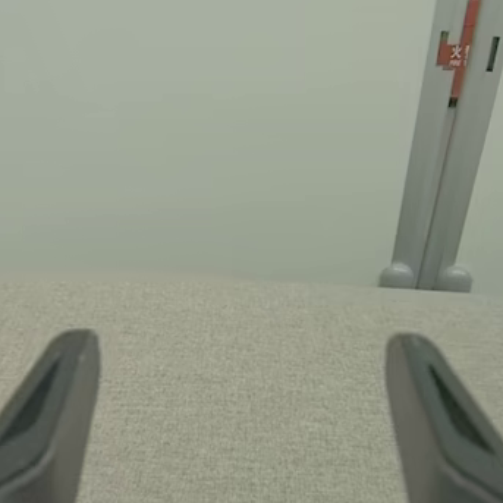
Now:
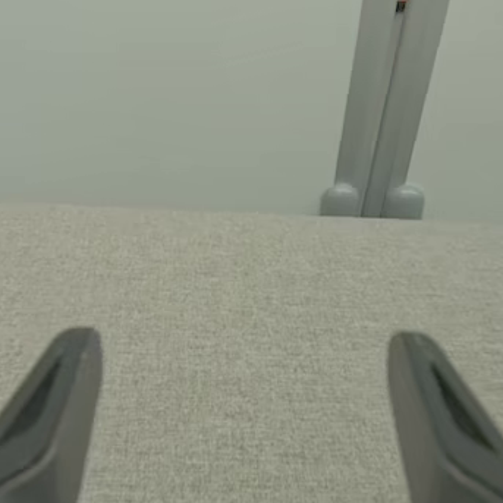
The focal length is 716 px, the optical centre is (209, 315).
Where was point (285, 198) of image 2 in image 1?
[349, 276]
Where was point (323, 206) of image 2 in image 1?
[381, 281]
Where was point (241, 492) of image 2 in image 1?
[326, 468]
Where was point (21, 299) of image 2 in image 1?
[160, 340]
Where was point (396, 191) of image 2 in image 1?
[446, 271]
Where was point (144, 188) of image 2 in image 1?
[227, 264]
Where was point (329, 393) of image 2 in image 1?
[388, 409]
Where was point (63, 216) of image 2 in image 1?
[181, 282]
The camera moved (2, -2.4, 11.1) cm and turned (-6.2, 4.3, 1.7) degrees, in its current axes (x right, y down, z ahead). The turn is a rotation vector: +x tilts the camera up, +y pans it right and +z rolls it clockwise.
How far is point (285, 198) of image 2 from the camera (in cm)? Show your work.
Match in image 1: (349, 276)
Lens distortion: small
Corrected for the turn = (349, 276) rotated by (6.2, -4.3, -1.7) degrees = (293, 195)
Parallax in x = 293 - 285 = 8 px, too small to triangulate
Depth ≈ 74.6 cm
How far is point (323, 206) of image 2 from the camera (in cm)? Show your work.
Match in image 1: (381, 281)
Lens distortion: small
Corrected for the turn = (381, 281) rotated by (6.2, -4.3, -1.7) degrees = (324, 199)
Parallax in y = 199 - 206 = -7 px, too small to triangulate
Depth ≈ 75.4 cm
